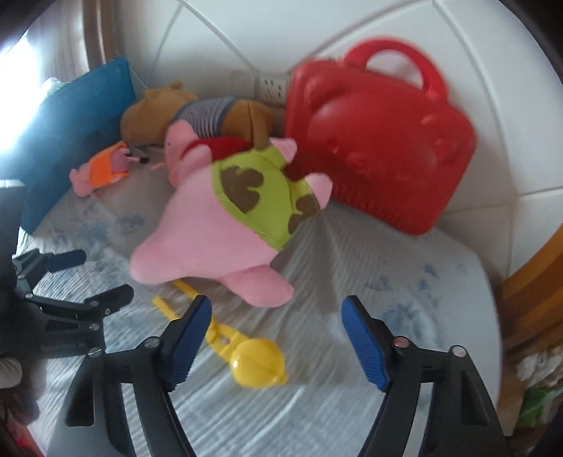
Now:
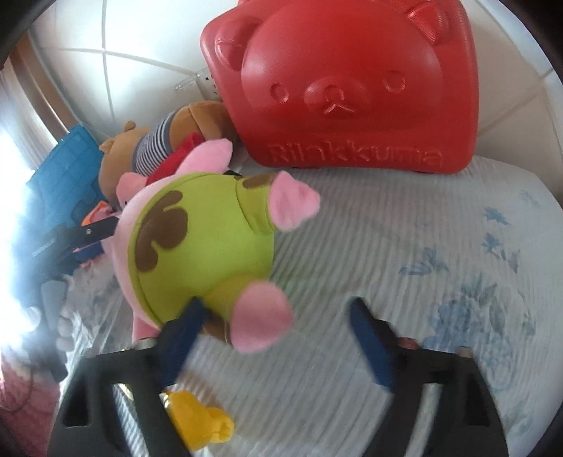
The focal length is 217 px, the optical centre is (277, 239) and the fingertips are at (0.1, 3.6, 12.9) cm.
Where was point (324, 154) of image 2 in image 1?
[337, 191]
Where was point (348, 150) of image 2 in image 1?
[354, 196]
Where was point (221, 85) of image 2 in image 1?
[292, 111]
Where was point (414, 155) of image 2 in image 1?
[393, 215]
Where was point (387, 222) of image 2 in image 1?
[362, 251]
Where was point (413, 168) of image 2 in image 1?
[389, 223]
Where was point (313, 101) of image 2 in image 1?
[350, 161]
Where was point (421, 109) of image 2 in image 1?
[411, 194]
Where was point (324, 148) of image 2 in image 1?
[339, 188]
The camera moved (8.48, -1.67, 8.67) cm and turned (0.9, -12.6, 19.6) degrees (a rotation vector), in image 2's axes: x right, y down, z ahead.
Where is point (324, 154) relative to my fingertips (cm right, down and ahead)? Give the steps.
In image 1: (337, 191)
Lens distortion: small
Without the rotation = (337, 191) rotated by (-0.9, 12.6, -19.6) degrees = (370, 164)
Shift in x = 370 - 324 = 46 px
Pixels from centre = 370 - 277 = 93 px
Depth = (focal length * move right - pixels from centre * move ahead) / shift = (217 * 8.48 - 93 * 8.67) / 46 = (1840.16 - 806.31) / 46 = 1033.85 / 46 = 22.5 cm
Right of the camera ≈ 5.2 cm
Down from the camera ≈ -9.4 cm
From the fingertips = (right, down, depth) - fingertips = (5.2, -9.4, 22.5) - (0.1, 3.6, 12.9) = (5.1, -13.0, 9.6) cm
Between the fingers? no
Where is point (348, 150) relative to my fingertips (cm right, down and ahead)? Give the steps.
In image 1: (354, 196)
Lens distortion: large, but it mostly cancels out here
Without the rotation = (354, 196) rotated by (-0.9, 12.6, -19.6) degrees = (391, 161)
Shift in x = 391 - 348 = 43 px
Pixels from centre = 391 - 277 = 114 px
Depth = (focal length * move right - pixels from centre * move ahead) / shift = (217 * 8.48 - 114 * 8.67) / 43 = (1840.16 - 988.38) / 43 = 851.78 / 43 = 19.8 cm
Right of the camera ≈ 7.1 cm
Down from the camera ≈ -9.0 cm
From the fingertips = (right, down, depth) - fingertips = (7.1, -9.0, 19.8) - (0.1, 3.6, 12.9) = (7.0, -12.6, 6.9) cm
Between the fingers? no
